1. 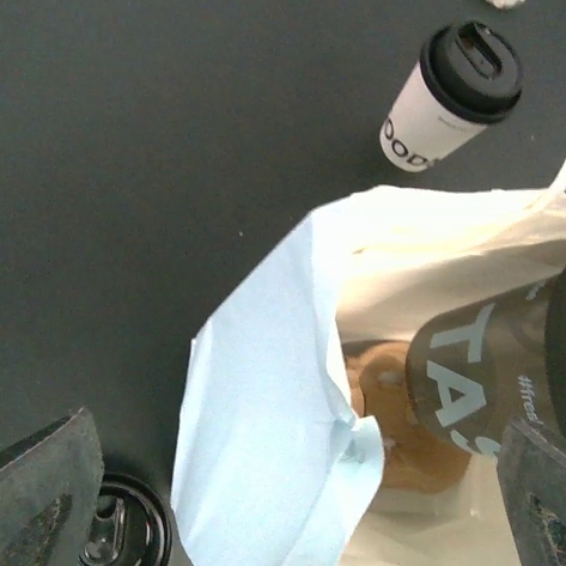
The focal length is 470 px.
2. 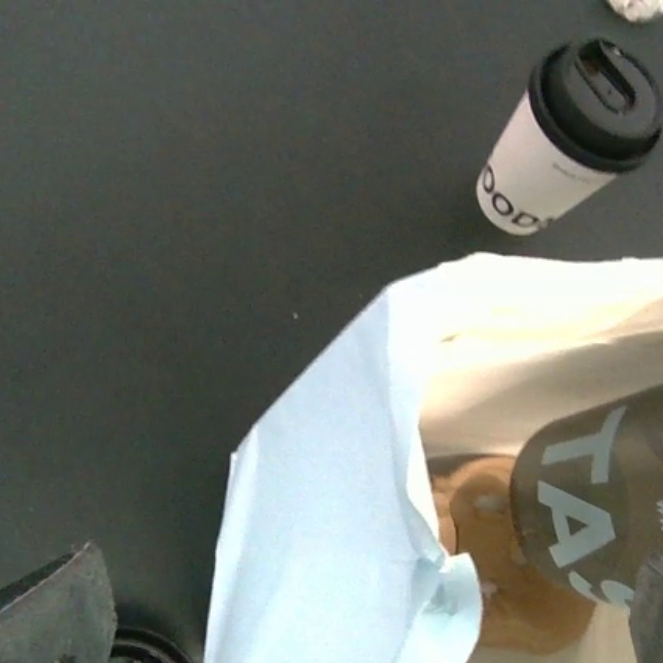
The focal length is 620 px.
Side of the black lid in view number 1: right.
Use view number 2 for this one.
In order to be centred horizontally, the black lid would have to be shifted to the left.
